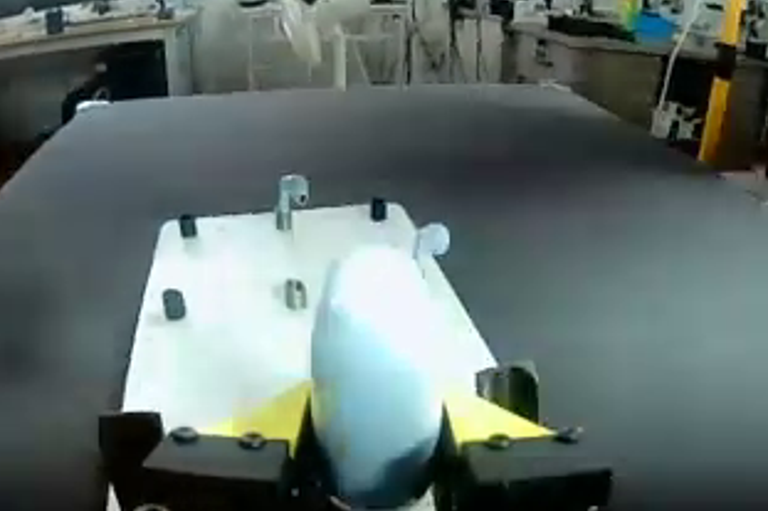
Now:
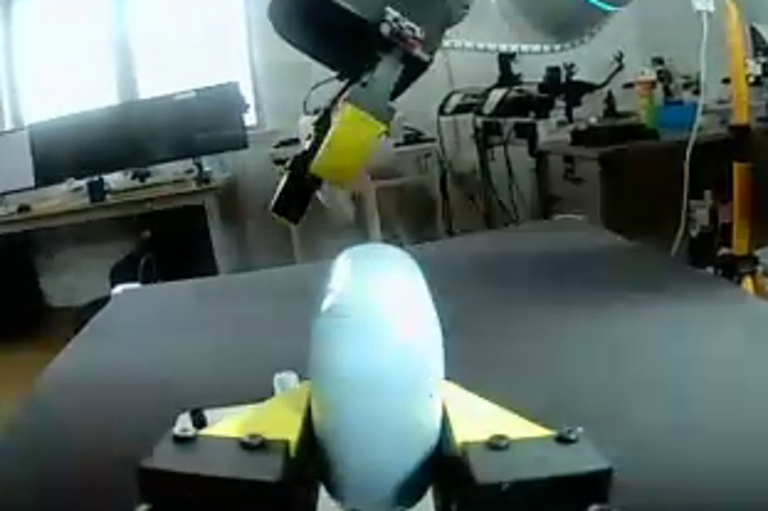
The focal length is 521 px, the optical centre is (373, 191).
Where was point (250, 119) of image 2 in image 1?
out of view
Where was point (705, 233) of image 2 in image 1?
[668, 142]
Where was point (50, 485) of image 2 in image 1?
[11, 304]
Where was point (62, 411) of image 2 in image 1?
[24, 223]
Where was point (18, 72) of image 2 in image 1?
out of view
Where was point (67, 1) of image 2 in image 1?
out of view
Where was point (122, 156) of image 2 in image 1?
out of view
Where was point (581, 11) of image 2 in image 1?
out of view
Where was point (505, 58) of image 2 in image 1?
out of view
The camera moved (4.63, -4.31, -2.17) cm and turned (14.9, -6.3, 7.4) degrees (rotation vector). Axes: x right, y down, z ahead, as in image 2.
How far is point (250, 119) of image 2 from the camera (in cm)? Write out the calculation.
In image 1: out of view, so can't triangulate
Estimated depth: about 271.3 cm
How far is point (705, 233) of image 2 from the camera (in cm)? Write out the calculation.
In image 1: (668, 142)
Lens distortion: too large to triangulate
Estimated depth: about 159.8 cm
